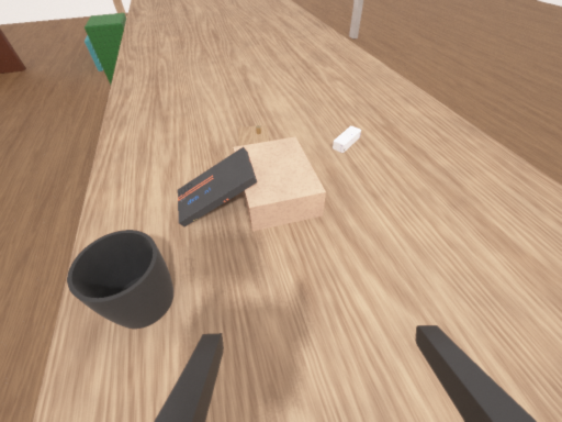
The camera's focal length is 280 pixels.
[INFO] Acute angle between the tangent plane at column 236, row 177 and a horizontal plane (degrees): 27°
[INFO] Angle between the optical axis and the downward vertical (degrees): 43°
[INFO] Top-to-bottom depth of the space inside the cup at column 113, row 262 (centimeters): 6.3 centimeters
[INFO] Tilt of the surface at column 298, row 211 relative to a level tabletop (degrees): 90°
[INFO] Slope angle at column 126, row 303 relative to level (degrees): 89°
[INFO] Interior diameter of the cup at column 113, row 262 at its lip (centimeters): 6.0 centimeters
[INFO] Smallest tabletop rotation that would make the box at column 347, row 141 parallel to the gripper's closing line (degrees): 50°
